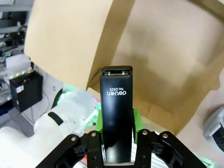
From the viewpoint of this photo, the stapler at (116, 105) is 105 mm away.
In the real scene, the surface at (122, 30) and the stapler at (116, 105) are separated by 186 mm, point to point.
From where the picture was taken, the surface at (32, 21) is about 222 mm away.
